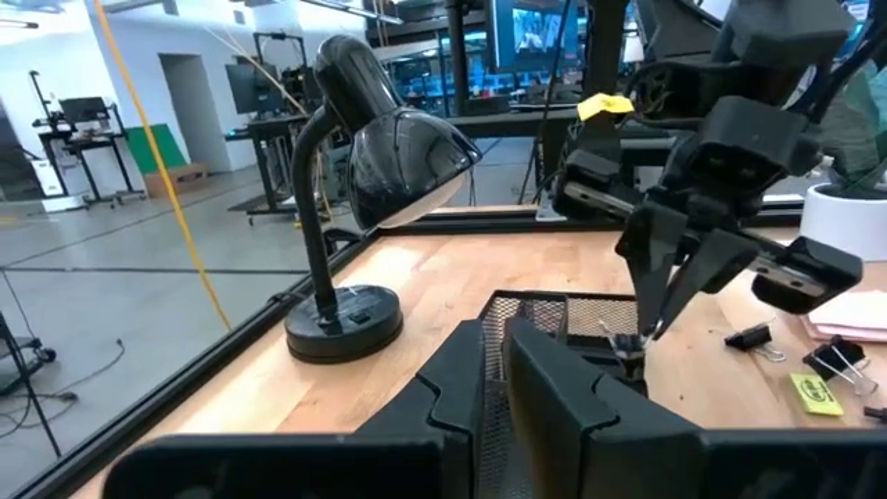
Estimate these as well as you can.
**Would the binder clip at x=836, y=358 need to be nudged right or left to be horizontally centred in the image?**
Left.

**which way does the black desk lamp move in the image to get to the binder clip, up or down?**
Down.

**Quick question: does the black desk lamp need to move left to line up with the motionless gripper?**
Nope.

